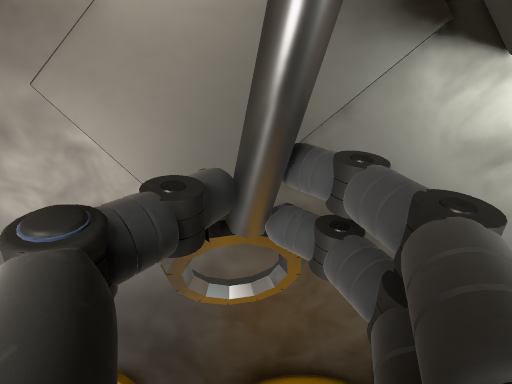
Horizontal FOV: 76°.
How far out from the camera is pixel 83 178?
1.113 ft

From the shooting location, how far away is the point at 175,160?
31.5 centimetres

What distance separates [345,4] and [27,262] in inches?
10.65

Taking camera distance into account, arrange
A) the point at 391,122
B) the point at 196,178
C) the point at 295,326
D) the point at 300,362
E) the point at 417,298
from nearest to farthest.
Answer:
the point at 417,298 → the point at 196,178 → the point at 391,122 → the point at 295,326 → the point at 300,362

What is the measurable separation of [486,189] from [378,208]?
0.983ft

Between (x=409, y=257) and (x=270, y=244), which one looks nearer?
(x=409, y=257)

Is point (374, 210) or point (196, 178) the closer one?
point (374, 210)

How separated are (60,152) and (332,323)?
371 millimetres

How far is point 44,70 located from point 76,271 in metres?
0.278

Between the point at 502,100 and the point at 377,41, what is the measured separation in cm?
13.2

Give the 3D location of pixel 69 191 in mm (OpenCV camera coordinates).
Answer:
(-197, -1, 346)

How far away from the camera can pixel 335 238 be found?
12.9 cm

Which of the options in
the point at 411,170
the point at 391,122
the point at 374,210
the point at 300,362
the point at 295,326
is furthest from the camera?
the point at 300,362

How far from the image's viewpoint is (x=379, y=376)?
85mm

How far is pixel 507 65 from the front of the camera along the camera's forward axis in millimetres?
281

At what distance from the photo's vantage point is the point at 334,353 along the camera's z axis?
442 millimetres

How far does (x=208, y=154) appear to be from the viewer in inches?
12.26

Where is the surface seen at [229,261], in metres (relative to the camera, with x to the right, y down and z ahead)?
(-0.031, 0.081, 0.380)

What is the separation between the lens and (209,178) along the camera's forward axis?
13.6 centimetres

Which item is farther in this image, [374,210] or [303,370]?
[303,370]

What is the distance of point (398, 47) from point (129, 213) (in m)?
0.258

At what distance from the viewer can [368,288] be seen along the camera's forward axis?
11.1 centimetres

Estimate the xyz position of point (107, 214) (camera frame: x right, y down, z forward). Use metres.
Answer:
(-0.046, 0.007, 0.101)
